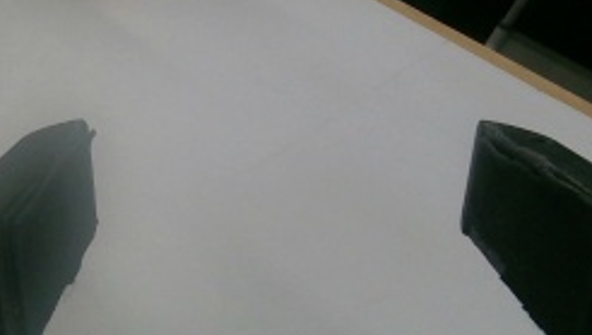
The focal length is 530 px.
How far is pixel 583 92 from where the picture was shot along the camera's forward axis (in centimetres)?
161.5

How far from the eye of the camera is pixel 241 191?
0.220 m

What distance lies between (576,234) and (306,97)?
0.228m

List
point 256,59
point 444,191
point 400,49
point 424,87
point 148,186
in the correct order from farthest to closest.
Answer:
point 400,49 → point 424,87 → point 256,59 → point 444,191 → point 148,186

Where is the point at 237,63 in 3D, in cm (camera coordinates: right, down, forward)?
(-3.5, -6.0, 29.9)

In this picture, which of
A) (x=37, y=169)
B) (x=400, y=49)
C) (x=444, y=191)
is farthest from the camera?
(x=400, y=49)

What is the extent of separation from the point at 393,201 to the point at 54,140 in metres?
0.191

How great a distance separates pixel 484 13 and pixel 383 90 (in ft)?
4.820

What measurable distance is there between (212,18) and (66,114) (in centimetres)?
14.6

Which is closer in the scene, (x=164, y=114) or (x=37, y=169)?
(x=37, y=169)

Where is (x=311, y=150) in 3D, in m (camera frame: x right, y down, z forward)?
(0.007, -0.009, 0.260)

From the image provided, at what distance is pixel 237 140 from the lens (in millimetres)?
244

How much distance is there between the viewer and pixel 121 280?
6.58 inches

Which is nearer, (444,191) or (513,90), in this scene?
(444,191)

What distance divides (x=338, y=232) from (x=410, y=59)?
0.691 feet

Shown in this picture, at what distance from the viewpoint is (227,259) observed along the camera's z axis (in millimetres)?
190

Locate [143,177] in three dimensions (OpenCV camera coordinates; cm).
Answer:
(-6.1, 0.4, 20.5)

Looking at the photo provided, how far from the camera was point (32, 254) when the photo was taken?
2.65 inches

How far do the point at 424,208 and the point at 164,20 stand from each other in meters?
0.185

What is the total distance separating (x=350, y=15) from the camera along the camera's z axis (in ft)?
1.378

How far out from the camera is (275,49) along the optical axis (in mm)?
330

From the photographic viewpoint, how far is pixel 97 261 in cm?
16.9

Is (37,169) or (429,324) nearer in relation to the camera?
(37,169)
